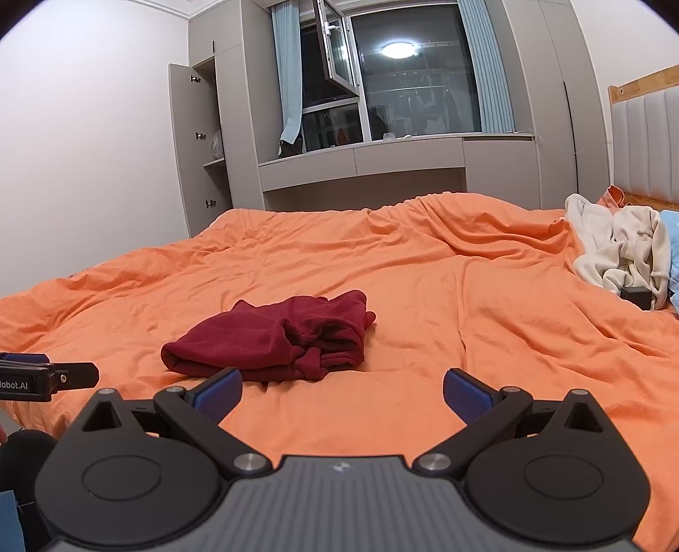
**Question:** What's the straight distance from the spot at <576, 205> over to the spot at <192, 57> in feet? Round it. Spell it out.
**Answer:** Ten feet.

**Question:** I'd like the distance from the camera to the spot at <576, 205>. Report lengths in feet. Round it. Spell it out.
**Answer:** Three feet.

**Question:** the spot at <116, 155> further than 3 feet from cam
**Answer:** Yes.

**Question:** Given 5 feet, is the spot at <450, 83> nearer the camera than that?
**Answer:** No.

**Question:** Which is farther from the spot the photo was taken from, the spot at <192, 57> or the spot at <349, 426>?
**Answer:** The spot at <192, 57>.

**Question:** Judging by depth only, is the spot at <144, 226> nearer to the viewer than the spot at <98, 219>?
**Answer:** No.

